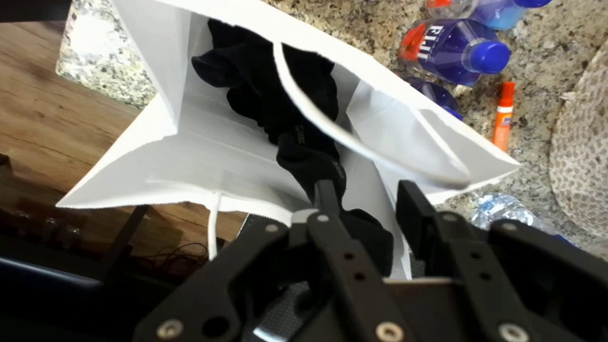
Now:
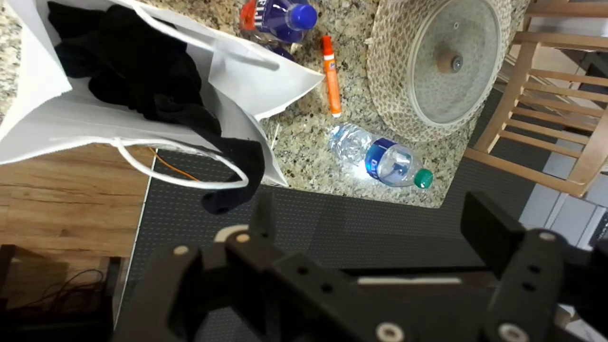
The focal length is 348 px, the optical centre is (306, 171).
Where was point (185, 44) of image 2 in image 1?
[332, 65]
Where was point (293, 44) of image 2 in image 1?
[460, 86]
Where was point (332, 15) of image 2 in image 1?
[525, 56]
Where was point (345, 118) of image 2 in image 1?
[502, 186]
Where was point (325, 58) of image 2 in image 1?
[499, 109]
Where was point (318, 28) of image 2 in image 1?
[500, 72]
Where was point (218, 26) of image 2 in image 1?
[373, 50]
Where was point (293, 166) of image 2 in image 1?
hidden
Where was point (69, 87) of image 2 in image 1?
[178, 129]
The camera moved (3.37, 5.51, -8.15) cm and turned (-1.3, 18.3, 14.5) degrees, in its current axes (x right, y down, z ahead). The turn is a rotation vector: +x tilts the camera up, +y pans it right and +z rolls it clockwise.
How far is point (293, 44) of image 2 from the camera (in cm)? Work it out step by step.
In image 1: (460, 86)
Lens distortion: small
Corrected for the turn = (460, 86) rotated by (1.3, -18.3, -14.5) degrees = (317, 64)
Parallax in x = 317 - 293 = 24 px
Pixels from centre = 317 - 306 = 11 px
Depth = (focal length * move right - pixels from centre * move ahead) / parallax = (348 * 3.37 - 11 * (-8.15)) / 24 = (1172.76 - (-89.65)) / 24 = 1262.41 / 24 = 52.6 cm
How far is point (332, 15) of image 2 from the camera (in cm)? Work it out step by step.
In image 1: (525, 56)
Lens distortion: small
Corrected for the turn = (525, 56) rotated by (1.3, -18.3, -14.5) degrees = (363, 29)
Parallax in x = 363 - 332 = 31 px
Pixels from centre = 363 - 306 = 57 px
Depth = (focal length * move right - pixels from centre * move ahead) / parallax = (348 * 3.37 - 57 * (-8.15)) / 31 = (1172.76 - (-464.55)) / 31 = 1637.31 / 31 = 52.8 cm
